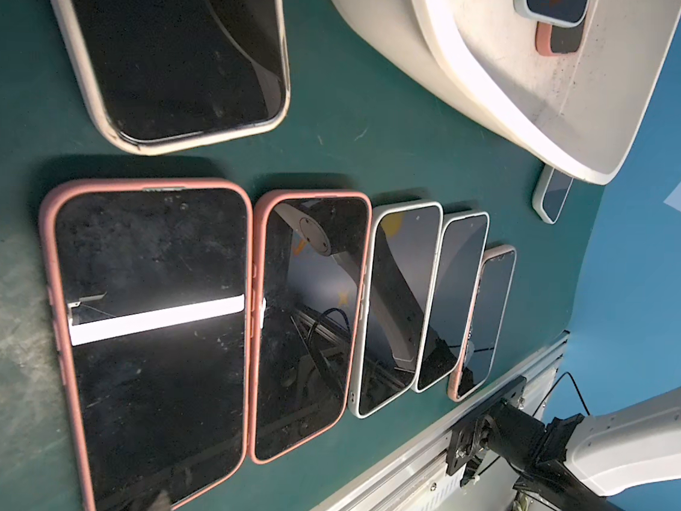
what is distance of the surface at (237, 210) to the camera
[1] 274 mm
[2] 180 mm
2
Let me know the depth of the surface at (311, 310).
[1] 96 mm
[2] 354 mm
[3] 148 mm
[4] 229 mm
4
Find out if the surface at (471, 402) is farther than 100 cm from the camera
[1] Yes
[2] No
2
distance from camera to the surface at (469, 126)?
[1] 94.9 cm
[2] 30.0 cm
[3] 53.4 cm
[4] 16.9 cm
2
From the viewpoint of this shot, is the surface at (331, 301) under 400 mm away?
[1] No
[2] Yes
2
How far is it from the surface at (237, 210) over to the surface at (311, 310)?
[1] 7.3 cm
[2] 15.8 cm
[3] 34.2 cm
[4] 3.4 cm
1
